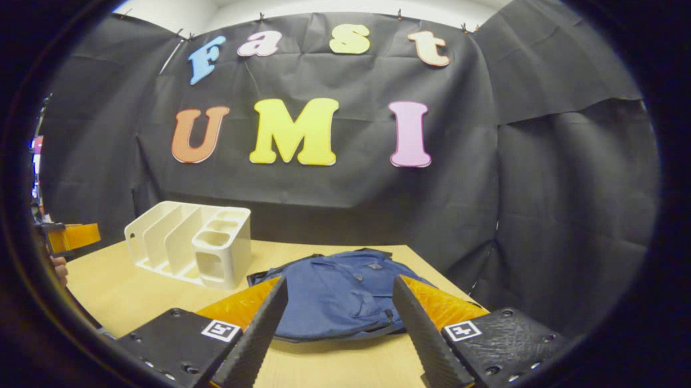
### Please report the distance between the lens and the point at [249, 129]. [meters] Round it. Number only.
0.82

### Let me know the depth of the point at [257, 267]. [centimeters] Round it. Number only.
61

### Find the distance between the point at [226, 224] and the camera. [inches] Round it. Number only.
22

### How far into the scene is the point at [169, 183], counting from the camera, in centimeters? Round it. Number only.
79

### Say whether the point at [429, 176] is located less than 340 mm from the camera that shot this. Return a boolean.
false

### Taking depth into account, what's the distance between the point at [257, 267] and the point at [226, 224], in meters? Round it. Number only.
0.19

